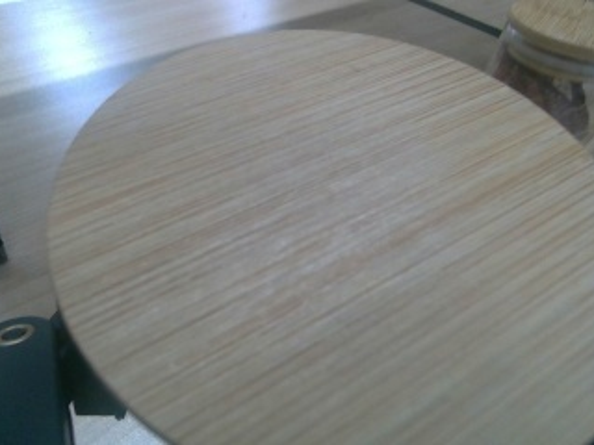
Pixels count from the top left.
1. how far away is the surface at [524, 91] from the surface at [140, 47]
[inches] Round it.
Straight line: 11 in.
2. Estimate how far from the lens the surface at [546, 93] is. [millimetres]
Maybe 199 mm.
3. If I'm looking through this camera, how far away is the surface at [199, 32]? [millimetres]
Around 353 mm.
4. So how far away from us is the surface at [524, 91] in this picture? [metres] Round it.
The camera is 0.20 m from the surface at [524, 91].
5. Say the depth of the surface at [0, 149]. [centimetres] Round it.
Maybe 23 cm.
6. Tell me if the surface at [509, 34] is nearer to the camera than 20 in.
yes
